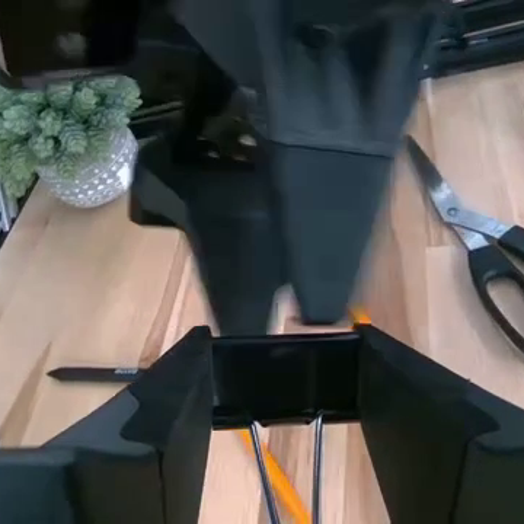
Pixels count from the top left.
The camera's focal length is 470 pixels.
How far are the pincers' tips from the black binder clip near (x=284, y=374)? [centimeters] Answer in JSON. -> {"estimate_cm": 1.1}
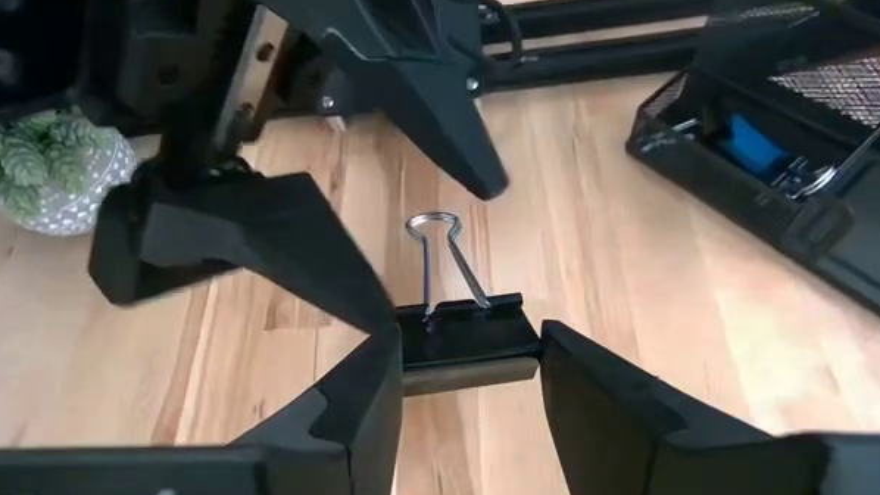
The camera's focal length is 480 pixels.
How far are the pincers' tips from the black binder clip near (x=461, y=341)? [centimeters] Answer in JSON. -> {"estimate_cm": 0.3}
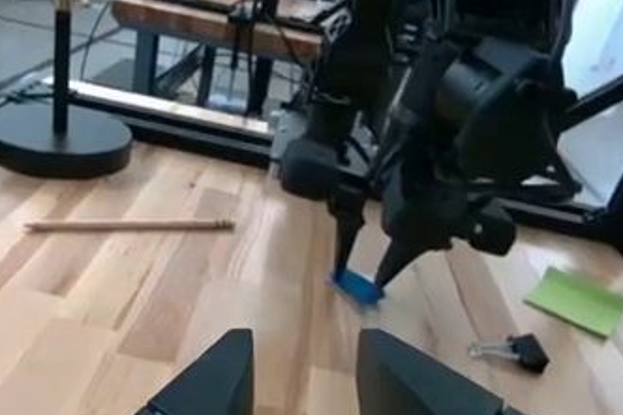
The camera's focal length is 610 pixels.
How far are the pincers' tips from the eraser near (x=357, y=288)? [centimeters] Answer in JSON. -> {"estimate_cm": 41.0}
